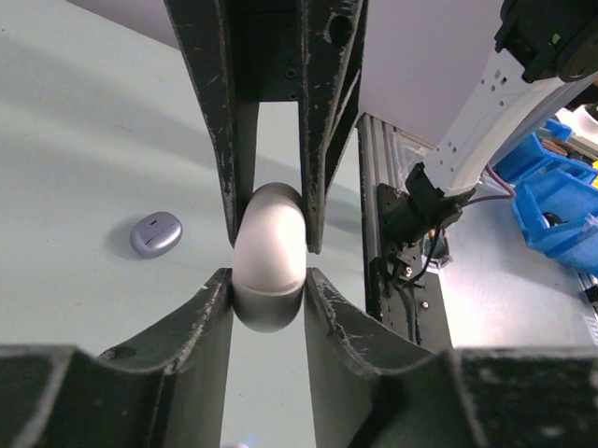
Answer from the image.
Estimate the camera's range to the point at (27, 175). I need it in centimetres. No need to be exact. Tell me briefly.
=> I'd estimate 45 cm.
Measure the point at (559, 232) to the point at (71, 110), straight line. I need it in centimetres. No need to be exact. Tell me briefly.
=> About 86 cm, straight-line.
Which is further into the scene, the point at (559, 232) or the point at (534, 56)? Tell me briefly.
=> That would be the point at (559, 232).
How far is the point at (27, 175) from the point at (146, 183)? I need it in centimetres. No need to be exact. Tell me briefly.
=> About 14 cm, straight-line.
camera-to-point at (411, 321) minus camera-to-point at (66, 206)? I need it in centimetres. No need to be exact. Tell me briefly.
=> By about 13 cm.
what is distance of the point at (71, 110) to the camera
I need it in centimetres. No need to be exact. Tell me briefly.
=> Estimated at 53 cm.
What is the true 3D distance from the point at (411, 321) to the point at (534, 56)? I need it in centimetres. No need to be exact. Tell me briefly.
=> roughly 36 cm
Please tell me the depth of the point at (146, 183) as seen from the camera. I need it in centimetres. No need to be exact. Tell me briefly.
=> Depth: 52 cm.
